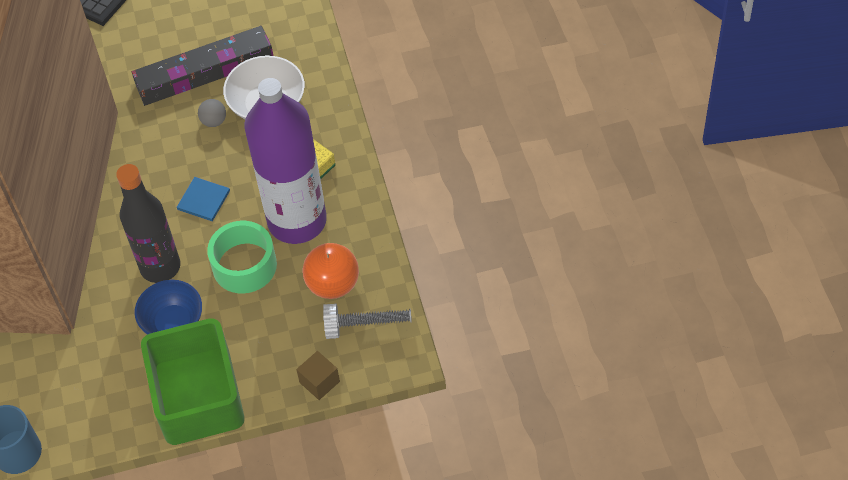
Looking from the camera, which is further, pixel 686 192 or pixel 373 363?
pixel 686 192

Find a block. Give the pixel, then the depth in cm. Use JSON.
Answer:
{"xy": [318, 375], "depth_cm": 217.6}

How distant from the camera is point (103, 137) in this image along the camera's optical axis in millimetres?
2406

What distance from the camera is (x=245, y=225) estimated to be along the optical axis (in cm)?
230.3

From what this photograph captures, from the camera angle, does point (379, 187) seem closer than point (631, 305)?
Yes

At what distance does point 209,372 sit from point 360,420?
2.357 ft

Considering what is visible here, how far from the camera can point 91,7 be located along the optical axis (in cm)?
258.1

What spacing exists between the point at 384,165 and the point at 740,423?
0.868 m

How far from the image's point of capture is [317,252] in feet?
7.371

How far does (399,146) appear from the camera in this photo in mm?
3234

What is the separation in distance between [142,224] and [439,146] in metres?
1.128

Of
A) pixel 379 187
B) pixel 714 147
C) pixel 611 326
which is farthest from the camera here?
pixel 714 147

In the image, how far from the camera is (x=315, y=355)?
2192 mm

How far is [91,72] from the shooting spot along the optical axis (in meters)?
2.334

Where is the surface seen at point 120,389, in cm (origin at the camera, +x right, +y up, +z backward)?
(-41.8, -20.6, -222.3)

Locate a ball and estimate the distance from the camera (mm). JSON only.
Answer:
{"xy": [211, 113], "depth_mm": 2427}

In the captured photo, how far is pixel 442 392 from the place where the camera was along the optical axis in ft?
9.615

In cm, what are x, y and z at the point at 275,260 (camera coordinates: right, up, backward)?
(-21.2, -2.9, -230.9)

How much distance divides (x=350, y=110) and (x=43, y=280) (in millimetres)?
564
